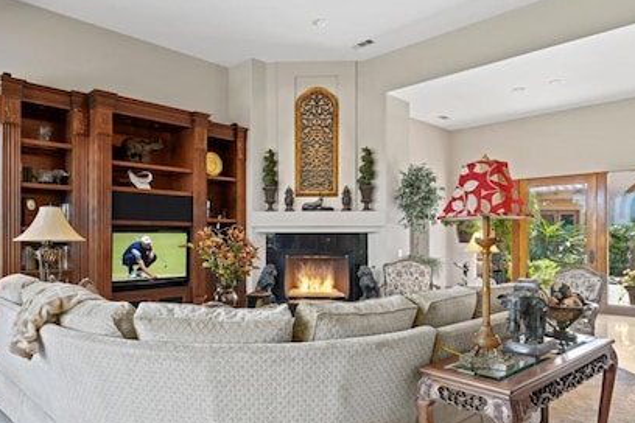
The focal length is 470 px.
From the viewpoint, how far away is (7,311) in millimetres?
2503

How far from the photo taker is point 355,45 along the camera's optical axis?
260 inches

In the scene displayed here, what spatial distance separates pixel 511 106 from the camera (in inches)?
320

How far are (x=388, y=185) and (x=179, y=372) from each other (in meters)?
5.45

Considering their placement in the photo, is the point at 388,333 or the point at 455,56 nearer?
the point at 388,333

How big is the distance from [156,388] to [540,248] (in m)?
8.28

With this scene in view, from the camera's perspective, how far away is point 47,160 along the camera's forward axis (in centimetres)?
513

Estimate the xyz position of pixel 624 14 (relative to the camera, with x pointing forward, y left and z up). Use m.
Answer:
(5.17, -2.93, 1.89)

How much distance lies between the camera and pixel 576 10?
5.44 metres

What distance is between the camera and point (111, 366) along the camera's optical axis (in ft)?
5.91

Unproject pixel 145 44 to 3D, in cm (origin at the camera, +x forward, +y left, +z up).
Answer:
(616, 229, 220)

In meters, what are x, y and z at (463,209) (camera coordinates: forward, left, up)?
(2.19, -0.62, 0.00)

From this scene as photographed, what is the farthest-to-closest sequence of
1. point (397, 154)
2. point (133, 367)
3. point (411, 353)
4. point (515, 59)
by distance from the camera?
point (397, 154) > point (515, 59) > point (411, 353) > point (133, 367)

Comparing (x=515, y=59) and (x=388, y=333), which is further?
(x=515, y=59)

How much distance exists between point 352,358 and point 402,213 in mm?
5297

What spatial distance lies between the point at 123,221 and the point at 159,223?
1.63 feet

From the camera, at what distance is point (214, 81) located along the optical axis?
276 inches

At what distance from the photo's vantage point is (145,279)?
5.57 m

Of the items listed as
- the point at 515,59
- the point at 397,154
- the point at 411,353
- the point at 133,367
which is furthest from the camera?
the point at 397,154

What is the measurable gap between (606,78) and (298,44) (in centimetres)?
405

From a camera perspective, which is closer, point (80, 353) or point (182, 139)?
point (80, 353)

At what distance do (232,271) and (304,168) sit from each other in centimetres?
315

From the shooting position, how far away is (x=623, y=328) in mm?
6748
